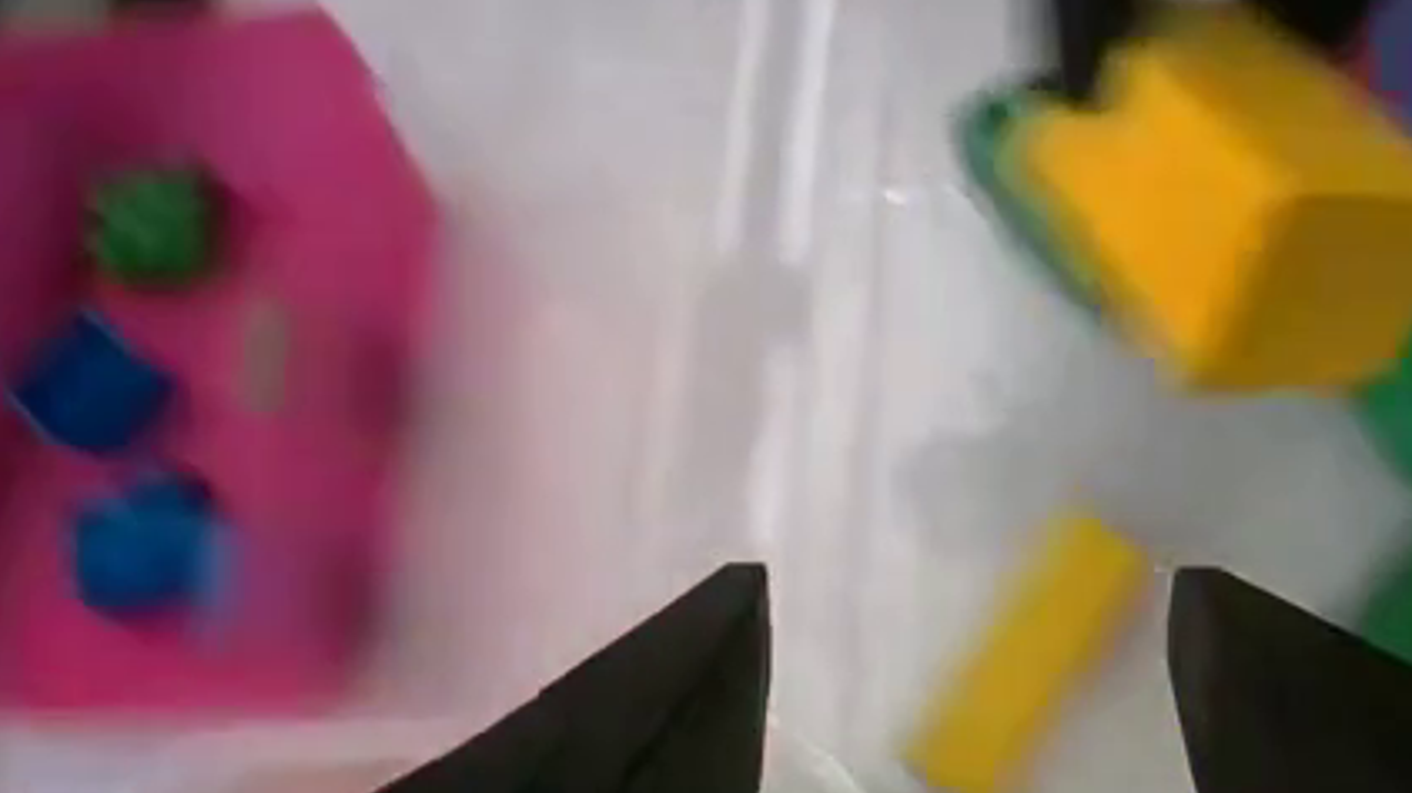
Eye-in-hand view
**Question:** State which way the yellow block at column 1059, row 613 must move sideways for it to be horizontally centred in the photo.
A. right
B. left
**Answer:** B. left

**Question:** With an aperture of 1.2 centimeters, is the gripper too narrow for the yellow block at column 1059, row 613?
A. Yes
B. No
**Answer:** A. Yes

